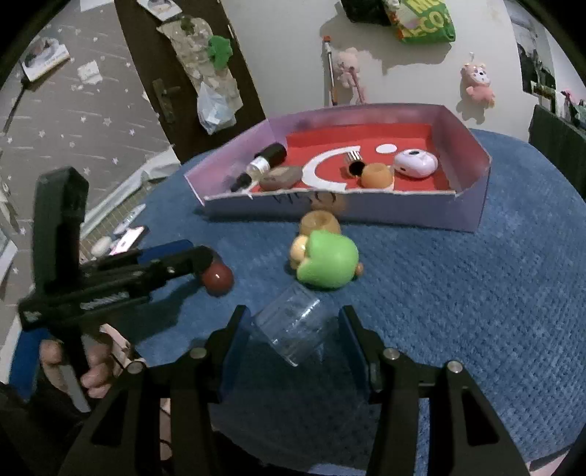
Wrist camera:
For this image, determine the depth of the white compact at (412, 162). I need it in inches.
The white compact at (412, 162) sits about 8.0 inches away.
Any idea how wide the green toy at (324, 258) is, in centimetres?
Looks like 4.3 centimetres.
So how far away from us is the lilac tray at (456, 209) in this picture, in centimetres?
Roughly 13.7 centimetres.
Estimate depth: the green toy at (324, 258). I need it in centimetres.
Roughly 14.0 centimetres from the viewpoint.
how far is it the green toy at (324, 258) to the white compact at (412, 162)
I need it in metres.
About 0.162 metres, straight-line.
